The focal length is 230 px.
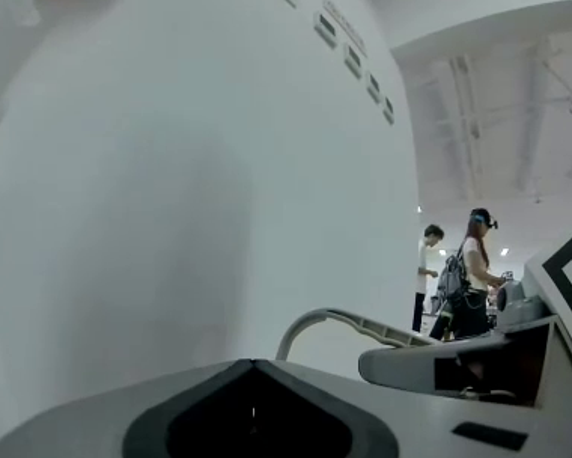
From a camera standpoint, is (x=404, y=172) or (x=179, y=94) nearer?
(x=179, y=94)

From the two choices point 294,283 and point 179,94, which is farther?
point 294,283

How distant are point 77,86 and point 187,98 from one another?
0.120 meters

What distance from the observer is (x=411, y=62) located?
2356mm

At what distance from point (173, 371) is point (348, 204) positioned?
1.434 feet

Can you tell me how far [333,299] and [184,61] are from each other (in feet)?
1.460

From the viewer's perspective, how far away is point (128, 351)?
16.3 centimetres

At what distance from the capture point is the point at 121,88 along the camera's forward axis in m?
0.176

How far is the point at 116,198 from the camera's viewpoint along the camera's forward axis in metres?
0.172

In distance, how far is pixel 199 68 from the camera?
0.809 feet

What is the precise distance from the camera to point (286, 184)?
346 mm

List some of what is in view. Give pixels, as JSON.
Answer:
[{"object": "handle", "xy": [328, 317]}]

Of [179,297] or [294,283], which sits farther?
[294,283]

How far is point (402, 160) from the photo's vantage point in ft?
2.880

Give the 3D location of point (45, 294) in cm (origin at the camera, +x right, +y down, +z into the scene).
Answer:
(-19.2, 5.0, 11.8)

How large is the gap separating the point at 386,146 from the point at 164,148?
2.359ft

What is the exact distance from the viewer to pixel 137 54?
7.43 inches

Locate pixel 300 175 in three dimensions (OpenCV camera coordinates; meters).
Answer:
(0.024, -0.087, 0.372)
